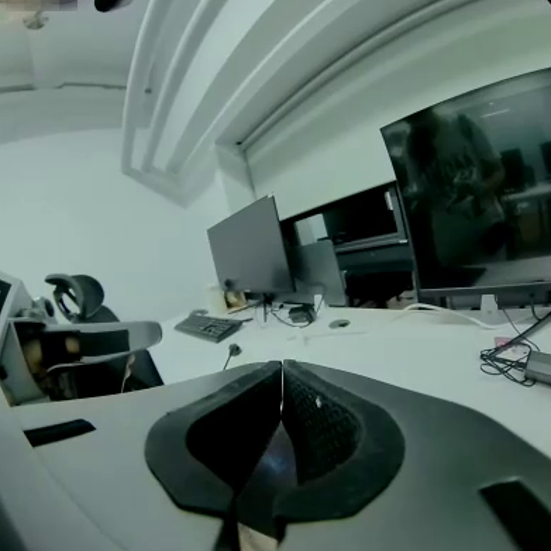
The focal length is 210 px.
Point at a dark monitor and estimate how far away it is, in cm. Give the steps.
Location: (245, 244)
Opposite edges: (239, 212), (258, 291)
Span in the image = √((258 − 239)² + (291 − 212)²) = 81 px
Physical span ≈ 34.1 cm
Depth = focal length × physical span ÷ span in the image = 210 × 34.1 ÷ 81 = 88.4 cm
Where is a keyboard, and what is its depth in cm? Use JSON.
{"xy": [205, 327], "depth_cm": 80.9}
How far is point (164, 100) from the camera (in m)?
0.921
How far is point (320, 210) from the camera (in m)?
1.071
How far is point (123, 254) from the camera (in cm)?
142.1
